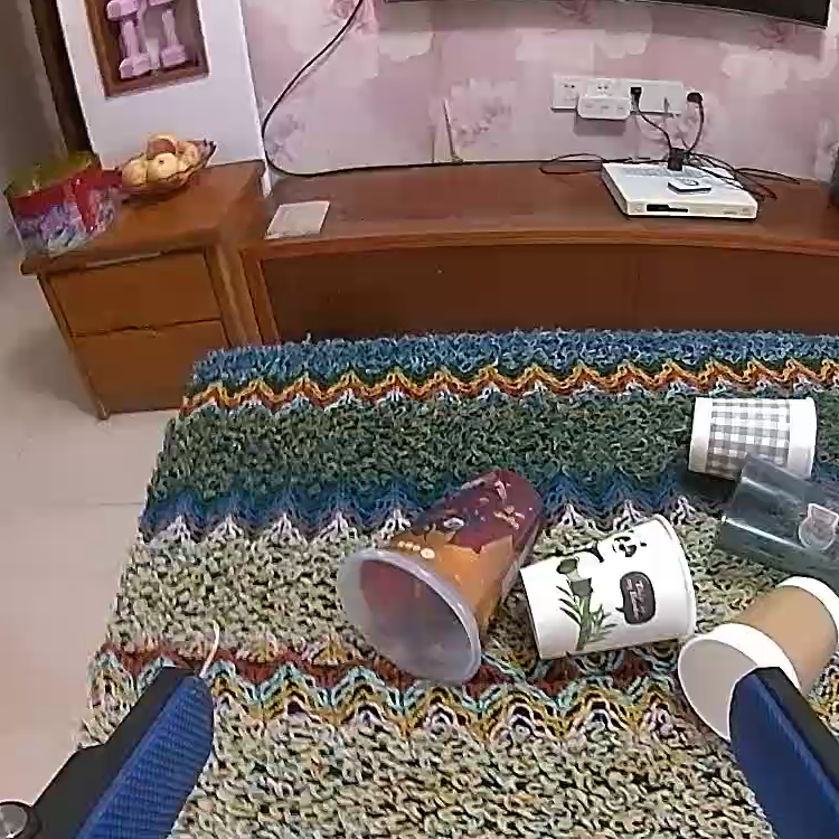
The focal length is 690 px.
(1) Suppose the image were accidentally flipped horizontally. Would the white panda cup at pixel [609, 590] then show up to the left or right of the dark grey cup at pixel [799, 528]?
Solution: Right.
(2) From the camera, which is not to the right of the other, the dark grey cup at pixel [799, 528] or the white panda cup at pixel [609, 590]?
Solution: The white panda cup.
